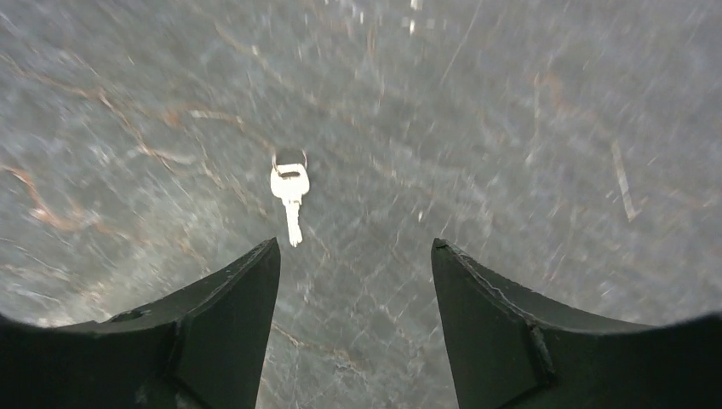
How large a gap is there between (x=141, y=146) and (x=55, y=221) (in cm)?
6.3

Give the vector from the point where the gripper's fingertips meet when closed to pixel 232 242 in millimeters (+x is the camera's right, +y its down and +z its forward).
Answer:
(-78, 6, 81)

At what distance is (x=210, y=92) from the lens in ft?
0.823

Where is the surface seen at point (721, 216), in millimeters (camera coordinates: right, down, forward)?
(323, 9, 326)

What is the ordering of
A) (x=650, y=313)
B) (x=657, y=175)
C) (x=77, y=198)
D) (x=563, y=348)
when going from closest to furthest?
1. (x=563, y=348)
2. (x=77, y=198)
3. (x=650, y=313)
4. (x=657, y=175)

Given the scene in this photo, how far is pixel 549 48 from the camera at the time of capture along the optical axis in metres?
0.329

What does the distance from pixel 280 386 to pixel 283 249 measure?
8.1cm

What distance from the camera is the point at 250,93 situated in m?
0.257

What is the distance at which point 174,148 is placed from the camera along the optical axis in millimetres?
236

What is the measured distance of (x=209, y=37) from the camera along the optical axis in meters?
0.260

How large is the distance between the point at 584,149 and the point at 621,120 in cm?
5.5

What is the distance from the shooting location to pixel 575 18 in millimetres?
346

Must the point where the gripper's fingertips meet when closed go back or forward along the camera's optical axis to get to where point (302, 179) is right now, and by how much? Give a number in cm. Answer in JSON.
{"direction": "forward", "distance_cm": 9.9}

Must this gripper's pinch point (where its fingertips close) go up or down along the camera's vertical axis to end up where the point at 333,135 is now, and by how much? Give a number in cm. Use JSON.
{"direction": "up", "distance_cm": 6.7}

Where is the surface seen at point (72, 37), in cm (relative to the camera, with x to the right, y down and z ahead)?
(-18.8, -11.0, 24.0)

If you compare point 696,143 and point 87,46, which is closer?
point 87,46

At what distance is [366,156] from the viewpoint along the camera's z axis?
26.4 cm

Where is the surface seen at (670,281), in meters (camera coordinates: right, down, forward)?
(0.254, 0.062, 0.297)

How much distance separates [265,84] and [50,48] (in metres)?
0.135

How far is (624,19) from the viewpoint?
36.1 centimetres

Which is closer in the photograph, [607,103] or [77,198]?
[77,198]

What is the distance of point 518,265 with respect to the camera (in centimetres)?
27.0

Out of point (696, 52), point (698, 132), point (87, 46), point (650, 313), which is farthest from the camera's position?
point (696, 52)

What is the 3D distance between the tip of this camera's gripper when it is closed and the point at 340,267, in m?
0.095

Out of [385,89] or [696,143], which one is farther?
[696,143]

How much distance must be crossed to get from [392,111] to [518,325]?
9.00 inches

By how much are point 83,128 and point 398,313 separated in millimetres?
232
